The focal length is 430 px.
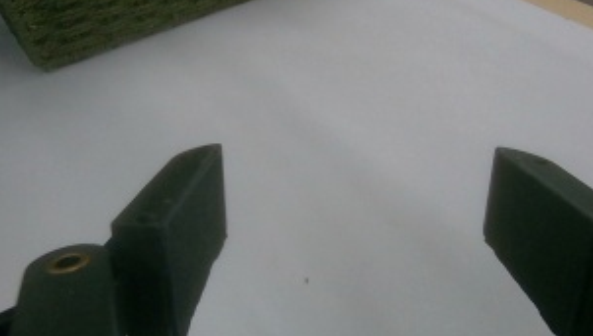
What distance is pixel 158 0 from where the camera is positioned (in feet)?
1.180

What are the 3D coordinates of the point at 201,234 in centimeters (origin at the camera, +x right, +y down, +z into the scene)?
(-1.8, 1.3, 8.5)

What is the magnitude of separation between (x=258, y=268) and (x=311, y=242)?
0.102 feet

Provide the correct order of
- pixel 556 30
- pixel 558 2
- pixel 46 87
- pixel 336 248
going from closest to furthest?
pixel 336 248 → pixel 46 87 → pixel 556 30 → pixel 558 2

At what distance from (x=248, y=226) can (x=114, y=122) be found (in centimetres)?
13.1

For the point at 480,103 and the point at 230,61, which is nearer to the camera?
the point at 480,103

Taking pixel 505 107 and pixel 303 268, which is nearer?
pixel 303 268

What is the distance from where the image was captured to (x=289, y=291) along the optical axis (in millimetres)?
215

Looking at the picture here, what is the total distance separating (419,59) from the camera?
1.132 ft

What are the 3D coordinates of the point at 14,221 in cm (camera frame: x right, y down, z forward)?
(-15.7, 2.9, 24.7)

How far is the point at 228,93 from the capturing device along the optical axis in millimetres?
319

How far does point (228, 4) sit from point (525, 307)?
34.6cm

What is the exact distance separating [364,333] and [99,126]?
219 millimetres

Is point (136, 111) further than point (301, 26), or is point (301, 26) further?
point (301, 26)

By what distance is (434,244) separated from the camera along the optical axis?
0.231 m

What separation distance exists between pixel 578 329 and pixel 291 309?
151 millimetres

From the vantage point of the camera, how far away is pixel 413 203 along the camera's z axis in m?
0.248

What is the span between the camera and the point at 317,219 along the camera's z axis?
0.797ft

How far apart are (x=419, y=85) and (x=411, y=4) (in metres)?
0.131

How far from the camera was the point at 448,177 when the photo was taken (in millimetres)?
261

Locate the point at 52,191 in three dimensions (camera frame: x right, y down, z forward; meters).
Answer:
(-0.144, 0.014, 0.260)

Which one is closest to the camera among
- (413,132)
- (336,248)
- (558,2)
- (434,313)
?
(434,313)

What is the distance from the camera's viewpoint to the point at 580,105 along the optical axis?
0.997 ft
